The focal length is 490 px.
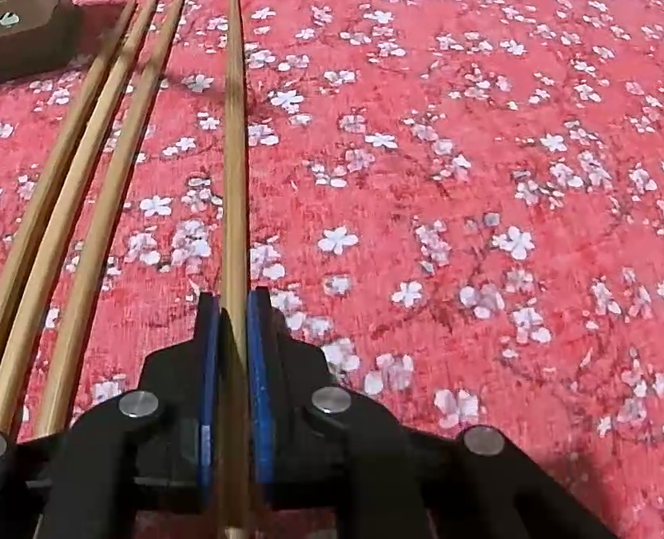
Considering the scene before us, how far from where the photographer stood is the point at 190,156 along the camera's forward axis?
0.530 ft

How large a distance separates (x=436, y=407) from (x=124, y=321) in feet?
0.286

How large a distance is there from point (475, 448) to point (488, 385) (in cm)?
5.4

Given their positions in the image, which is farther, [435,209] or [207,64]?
[207,64]

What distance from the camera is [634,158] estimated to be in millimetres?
167

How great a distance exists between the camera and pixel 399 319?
0.133m

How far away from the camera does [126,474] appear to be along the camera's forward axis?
0.063 metres

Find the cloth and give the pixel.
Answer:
(555,144)

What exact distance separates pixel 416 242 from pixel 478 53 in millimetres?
107

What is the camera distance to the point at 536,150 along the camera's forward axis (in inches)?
6.56

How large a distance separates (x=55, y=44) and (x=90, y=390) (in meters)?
0.164

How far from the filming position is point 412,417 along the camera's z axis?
0.120 m

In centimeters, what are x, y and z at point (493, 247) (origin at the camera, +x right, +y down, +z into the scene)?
(5.0, -0.5, 14.6)

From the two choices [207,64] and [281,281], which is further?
[207,64]

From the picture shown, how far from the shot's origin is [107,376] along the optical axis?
121 mm

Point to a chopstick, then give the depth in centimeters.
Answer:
(233, 144), 16.3 centimeters

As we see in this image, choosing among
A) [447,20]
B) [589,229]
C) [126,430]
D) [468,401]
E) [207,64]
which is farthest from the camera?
[447,20]

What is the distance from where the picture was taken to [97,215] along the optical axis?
0.471 ft

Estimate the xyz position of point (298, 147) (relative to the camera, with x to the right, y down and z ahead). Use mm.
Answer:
(-11, -42, 165)
